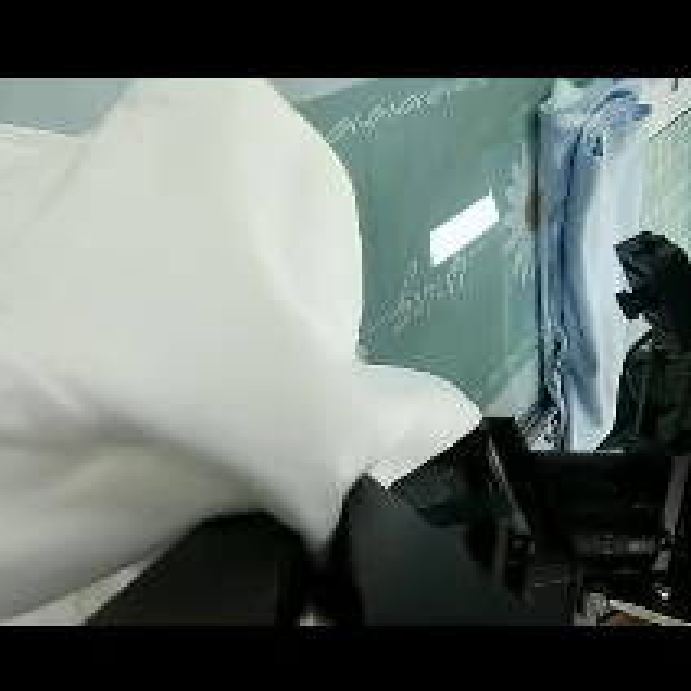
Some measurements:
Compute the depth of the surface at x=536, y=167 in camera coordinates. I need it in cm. 62.5
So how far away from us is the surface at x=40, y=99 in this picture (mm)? 257
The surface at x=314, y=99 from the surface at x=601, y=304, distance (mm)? 425
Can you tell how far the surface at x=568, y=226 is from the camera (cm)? 66.9
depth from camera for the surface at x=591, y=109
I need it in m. 0.667
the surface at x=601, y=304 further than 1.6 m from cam no
